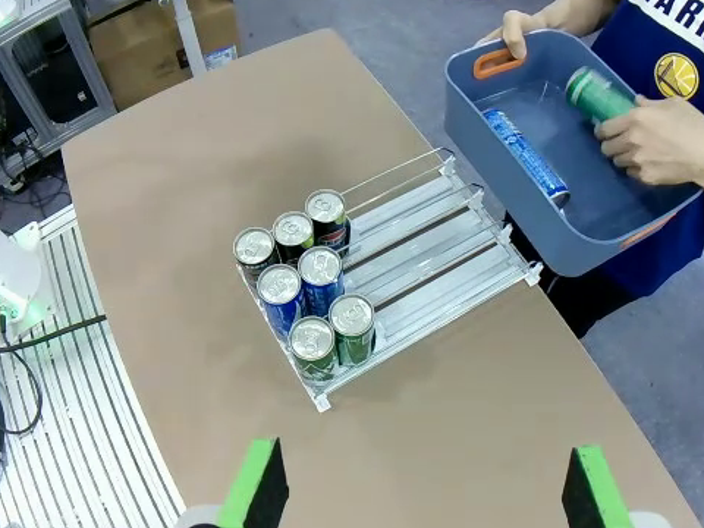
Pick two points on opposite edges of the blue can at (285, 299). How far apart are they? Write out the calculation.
Actual size ≈ 5.0 cm
Endpoints: (264, 308), (303, 292)
Apparent size = √((303 − 264)² + (308 − 292)²) = 42 px
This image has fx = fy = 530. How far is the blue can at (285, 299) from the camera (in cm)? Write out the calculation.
Distance = focal length × actual size ÷ apparent size = 530 × 5.0 ÷ 42 = 63.1 cm
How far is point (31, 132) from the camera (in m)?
1.580
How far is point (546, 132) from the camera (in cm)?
63.4
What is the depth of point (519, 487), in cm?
66.6
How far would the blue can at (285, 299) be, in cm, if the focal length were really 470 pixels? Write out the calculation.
Distance = focal length × actual size ÷ apparent size = 470 × 5.0 ÷ 42 = 56.0 cm
